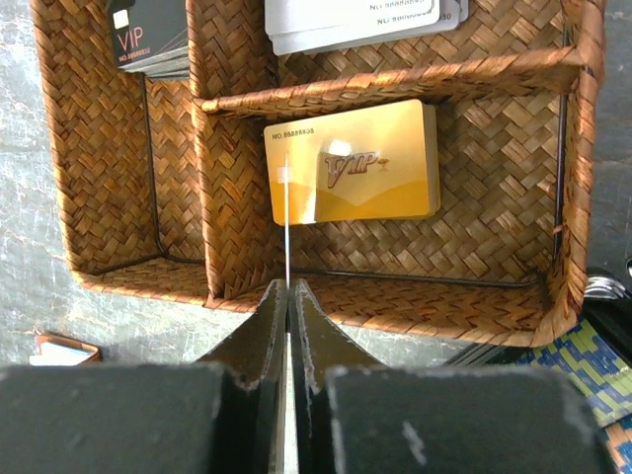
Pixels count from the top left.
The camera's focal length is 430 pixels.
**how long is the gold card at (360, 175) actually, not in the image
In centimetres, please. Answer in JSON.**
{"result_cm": 8.8}

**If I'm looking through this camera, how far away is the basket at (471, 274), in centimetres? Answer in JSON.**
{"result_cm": 22.4}

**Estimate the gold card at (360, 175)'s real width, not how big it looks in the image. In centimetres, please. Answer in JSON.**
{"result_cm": 5.3}

